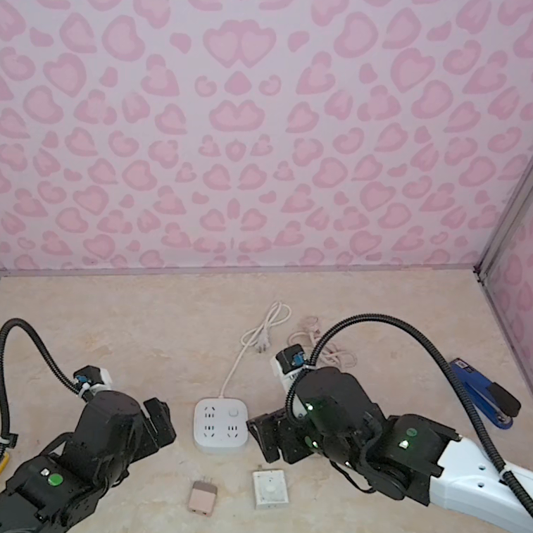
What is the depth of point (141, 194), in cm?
110.8
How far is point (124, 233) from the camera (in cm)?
118.1
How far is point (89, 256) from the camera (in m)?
1.241
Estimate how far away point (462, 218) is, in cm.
116.2
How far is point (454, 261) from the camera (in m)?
1.253
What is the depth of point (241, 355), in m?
1.071
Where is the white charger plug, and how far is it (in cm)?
(271, 486), 87.6 cm
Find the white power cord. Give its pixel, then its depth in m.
(252, 337), 1.094 m
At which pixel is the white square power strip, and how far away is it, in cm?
(220, 424), 95.1 cm
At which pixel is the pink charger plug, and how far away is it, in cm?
(203, 493), 88.1 cm
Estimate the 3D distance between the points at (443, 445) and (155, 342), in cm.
67.0
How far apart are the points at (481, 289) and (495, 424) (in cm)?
37.2
